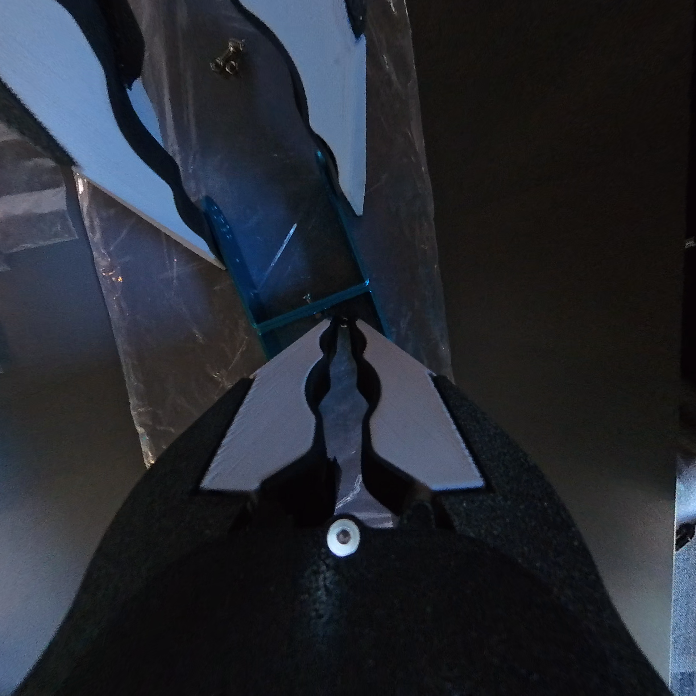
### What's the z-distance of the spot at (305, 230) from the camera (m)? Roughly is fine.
Roughly 0.15 metres from the viewpoint.

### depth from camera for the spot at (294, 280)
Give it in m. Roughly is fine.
It's roughly 0.15 metres from the lens.

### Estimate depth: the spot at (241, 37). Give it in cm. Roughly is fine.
Depth: 14 centimetres.

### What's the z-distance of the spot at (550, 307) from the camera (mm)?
It's roughly 156 millimetres from the lens.

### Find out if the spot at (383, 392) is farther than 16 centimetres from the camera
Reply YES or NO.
NO.

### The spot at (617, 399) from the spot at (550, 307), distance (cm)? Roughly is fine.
I'd say 7 centimetres.

